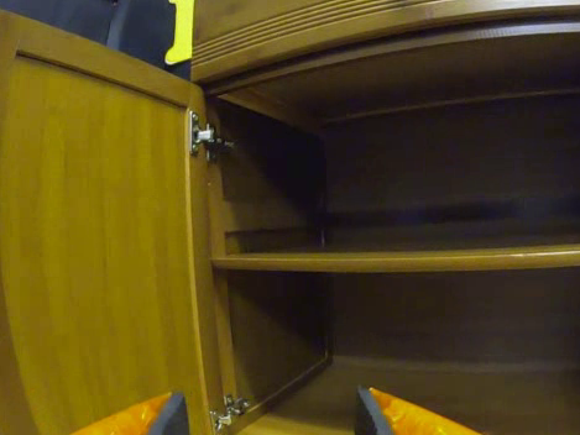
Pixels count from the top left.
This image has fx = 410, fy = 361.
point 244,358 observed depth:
49.7 centimeters
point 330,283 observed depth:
76.0 centimeters
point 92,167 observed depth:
28.7 centimeters
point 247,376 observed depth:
50.3 centimeters
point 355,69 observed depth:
40.1 centimeters
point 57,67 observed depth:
24.5 centimeters
